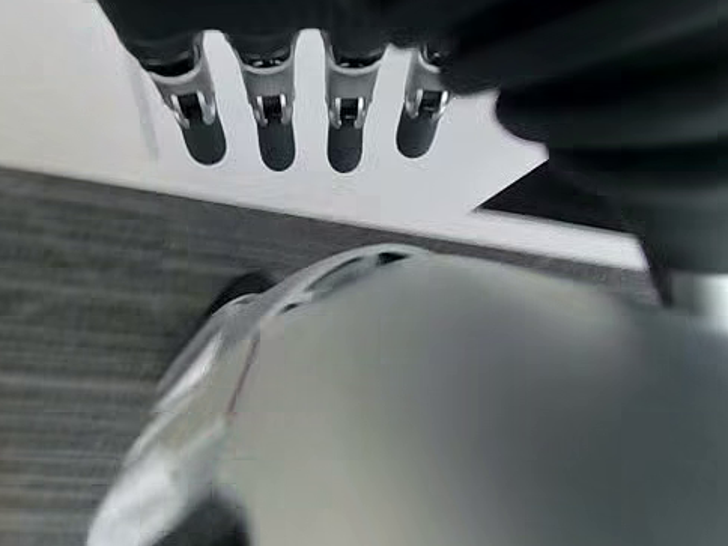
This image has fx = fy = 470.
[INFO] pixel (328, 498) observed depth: 8.3 cm
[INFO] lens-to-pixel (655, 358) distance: 9.0 cm
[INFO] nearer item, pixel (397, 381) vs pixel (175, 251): pixel (397, 381)
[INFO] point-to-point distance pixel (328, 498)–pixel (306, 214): 62.7 cm
